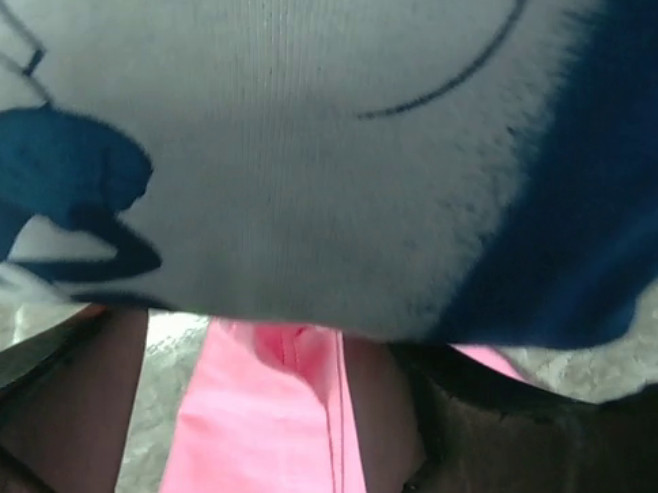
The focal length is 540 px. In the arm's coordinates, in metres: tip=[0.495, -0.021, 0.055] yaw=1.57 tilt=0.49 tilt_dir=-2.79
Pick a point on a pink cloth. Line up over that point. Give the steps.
Pink cloth: pixel (264, 480)
Spot straight below the gripper: (266, 237)
Gap right in the picture ~ -0.001 m
Gap up in the picture ~ -0.119 m
Picture right, in the arm's axes = (cos(yaw), sin(yaw)) = (cos(1.57), sin(1.57)) = (0.001, 1.000)
Picture up, in the arm's axes = (-sin(yaw), cos(yaw)) = (-1.000, 0.001)
Move = gap right * picture right + gap up * picture up = -0.001 * (0.001, 1.000) + (-0.119) * (-1.000, 0.001) = (0.119, -0.001) m
New position = tip + move = (0.495, -0.021) + (0.119, -0.001) = (0.614, -0.022) m
Distance to move = sqrt(0.119**2 + (-0.001)**2) = 0.119 m
Already lined up (within 0.02 m)? 0.119 >= 0.02, so no
